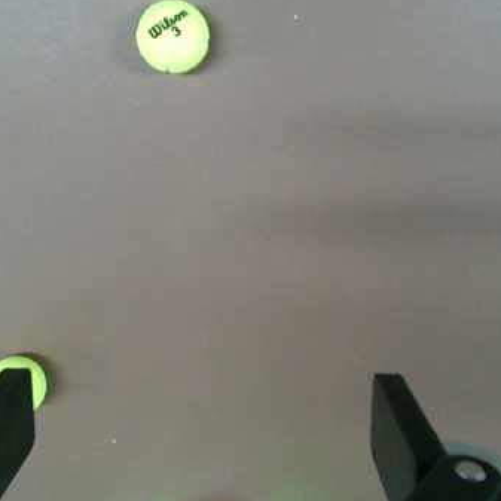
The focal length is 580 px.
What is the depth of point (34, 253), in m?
0.63
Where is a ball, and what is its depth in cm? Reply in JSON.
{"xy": [173, 26], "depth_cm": 52.0}
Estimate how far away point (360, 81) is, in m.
0.59
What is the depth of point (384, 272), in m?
0.64
